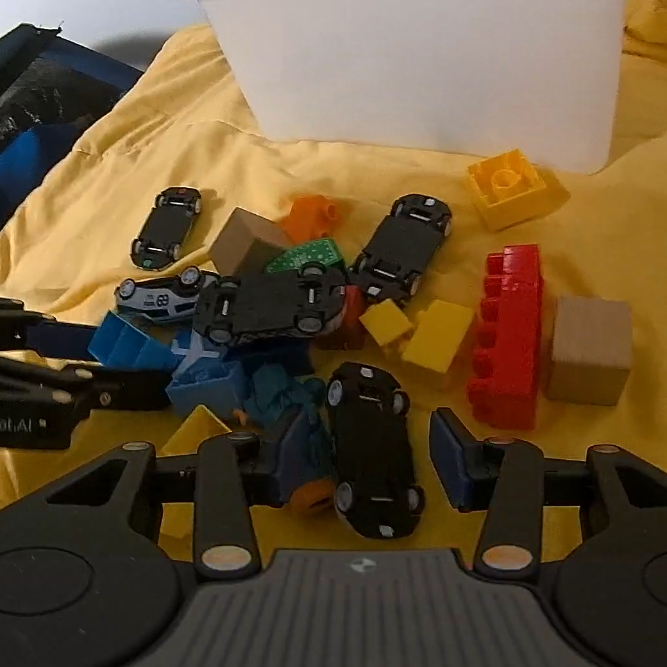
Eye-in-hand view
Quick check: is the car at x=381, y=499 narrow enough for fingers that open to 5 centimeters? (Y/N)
Y
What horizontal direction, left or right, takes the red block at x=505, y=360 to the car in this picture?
left
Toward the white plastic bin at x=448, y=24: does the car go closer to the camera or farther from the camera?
farther
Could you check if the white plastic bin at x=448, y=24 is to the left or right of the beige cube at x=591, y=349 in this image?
left
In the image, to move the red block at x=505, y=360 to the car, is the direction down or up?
down
